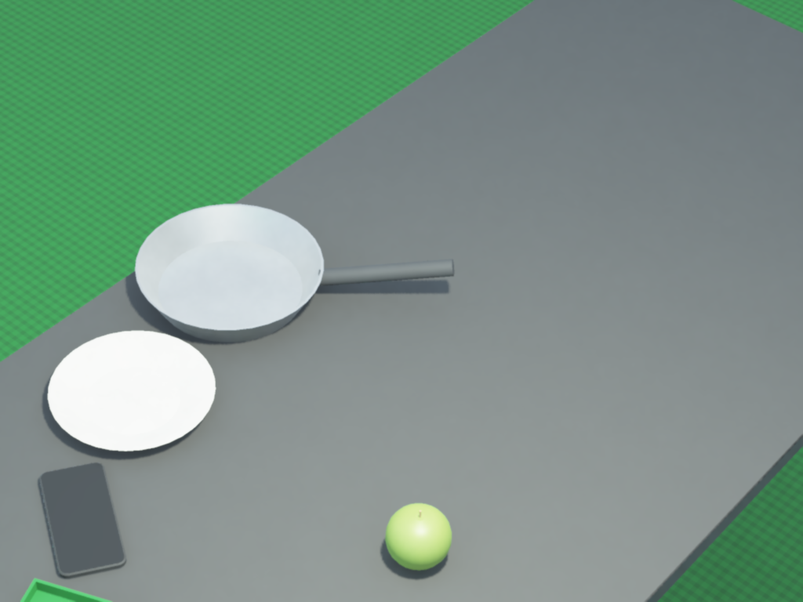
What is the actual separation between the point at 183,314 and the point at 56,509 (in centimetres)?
34.9

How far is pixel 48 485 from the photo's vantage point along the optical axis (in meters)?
2.050

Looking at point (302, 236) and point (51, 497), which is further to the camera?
point (302, 236)

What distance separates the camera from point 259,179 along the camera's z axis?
3.830 m

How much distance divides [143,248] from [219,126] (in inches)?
66.56

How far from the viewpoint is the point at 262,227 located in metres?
2.369

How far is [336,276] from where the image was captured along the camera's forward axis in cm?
227.6

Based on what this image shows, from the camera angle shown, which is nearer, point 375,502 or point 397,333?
point 375,502

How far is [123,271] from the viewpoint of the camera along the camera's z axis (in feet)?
11.817

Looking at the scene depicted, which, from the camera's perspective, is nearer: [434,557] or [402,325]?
[434,557]

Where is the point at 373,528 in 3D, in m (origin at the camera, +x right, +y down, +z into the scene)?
(-0.032, 0.260, 2.034)

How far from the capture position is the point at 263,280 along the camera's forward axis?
91.50 inches

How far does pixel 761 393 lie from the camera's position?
2217 mm

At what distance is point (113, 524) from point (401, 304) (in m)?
0.503

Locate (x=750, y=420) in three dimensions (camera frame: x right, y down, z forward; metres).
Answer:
(0.427, 0.146, 2.182)

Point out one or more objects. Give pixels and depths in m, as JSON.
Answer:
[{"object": "pan", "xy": [245, 271], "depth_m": 2.335}]

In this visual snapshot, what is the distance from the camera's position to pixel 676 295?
7.681ft

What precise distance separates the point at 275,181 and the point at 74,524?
0.657m
